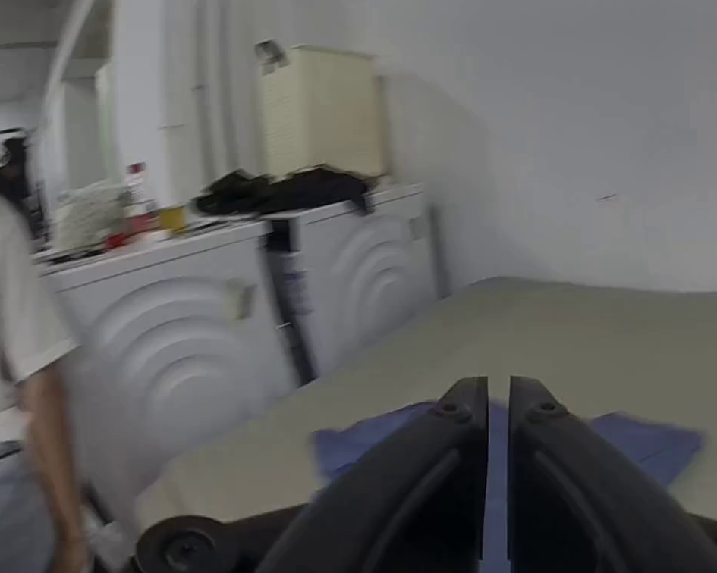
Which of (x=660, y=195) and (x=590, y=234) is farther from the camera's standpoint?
(x=590, y=234)

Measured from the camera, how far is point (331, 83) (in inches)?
52.79

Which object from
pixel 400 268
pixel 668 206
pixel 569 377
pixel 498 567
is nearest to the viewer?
pixel 498 567

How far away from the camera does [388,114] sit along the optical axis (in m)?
1.57

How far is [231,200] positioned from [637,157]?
1.19 meters

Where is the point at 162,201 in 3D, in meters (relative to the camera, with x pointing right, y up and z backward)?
(-0.840, 0.311, -1.720)

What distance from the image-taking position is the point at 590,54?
97.7 cm

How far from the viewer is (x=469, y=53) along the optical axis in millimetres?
1257

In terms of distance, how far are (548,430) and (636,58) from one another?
49.56 inches

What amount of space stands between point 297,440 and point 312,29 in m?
1.74

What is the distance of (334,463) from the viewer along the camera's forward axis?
2.162 feet

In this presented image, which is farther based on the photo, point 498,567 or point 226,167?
point 226,167

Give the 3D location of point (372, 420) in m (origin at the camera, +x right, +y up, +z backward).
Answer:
(0.014, -0.236, -0.753)

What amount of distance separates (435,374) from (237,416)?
17.82 inches

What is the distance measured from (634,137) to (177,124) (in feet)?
5.67

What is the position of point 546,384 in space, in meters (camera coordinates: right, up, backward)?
(0.329, -0.191, -0.726)

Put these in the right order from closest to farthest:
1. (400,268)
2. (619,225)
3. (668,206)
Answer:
(668,206) < (619,225) < (400,268)

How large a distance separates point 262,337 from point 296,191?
1.355 feet

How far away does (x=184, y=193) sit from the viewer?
1769 mm

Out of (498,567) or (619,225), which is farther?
(619,225)

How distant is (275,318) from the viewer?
1024 mm

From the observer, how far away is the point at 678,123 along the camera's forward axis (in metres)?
0.87

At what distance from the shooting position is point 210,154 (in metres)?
1.80
